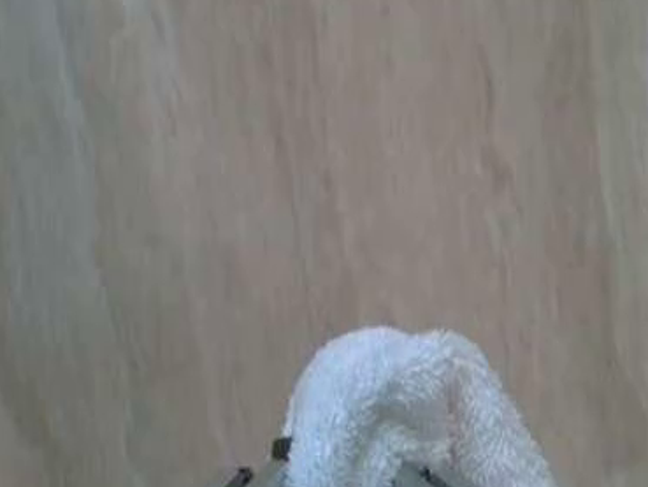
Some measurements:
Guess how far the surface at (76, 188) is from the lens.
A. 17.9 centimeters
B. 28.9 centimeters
B.
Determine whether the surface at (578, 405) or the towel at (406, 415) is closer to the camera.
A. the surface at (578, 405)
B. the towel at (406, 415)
B.
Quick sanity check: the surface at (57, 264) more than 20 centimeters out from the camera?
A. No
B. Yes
B.
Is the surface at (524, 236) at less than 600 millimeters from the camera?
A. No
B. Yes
B.
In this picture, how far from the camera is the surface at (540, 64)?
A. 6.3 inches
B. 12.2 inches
B.
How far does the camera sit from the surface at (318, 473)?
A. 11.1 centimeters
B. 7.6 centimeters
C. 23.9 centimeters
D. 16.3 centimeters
D.
